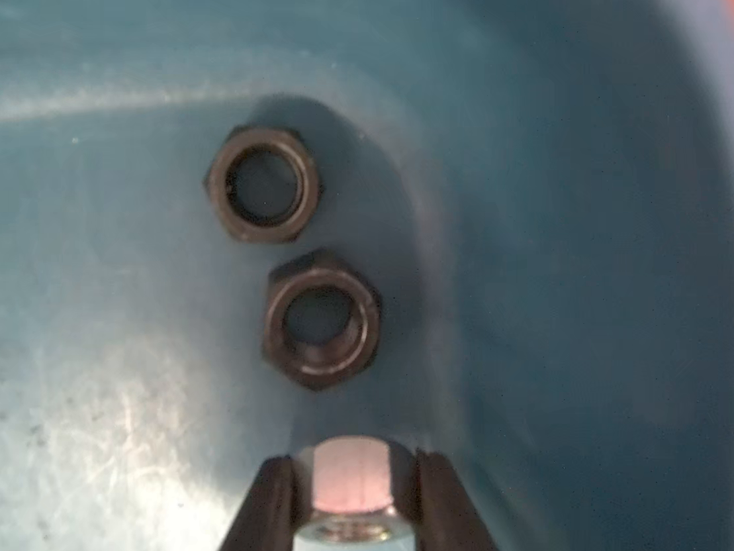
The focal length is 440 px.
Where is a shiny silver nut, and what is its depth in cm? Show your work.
Pixel: (357, 474)
Edges: (300, 490), (416, 489)
Span in the image = sqrt((416 - 300)^2 + (490 - 489)^2) = 116 px
Real span: about 2.2 cm
Distance = focal length * real span / span in the image = 440 * 2.2 / 116 = 8.3 cm
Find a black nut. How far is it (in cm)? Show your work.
Pixel: (318, 367)
Edges: (264, 315), (380, 324)
Span in the image = sqrt((380 - 264)^2 + (324 - 315)^2) = 116 px
Real span: about 2.5 cm
Distance = focal length * real span / span in the image = 440 * 2.5 / 116 = 9.5 cm
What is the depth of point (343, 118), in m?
0.096
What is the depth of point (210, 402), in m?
0.103
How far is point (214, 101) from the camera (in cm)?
9.3
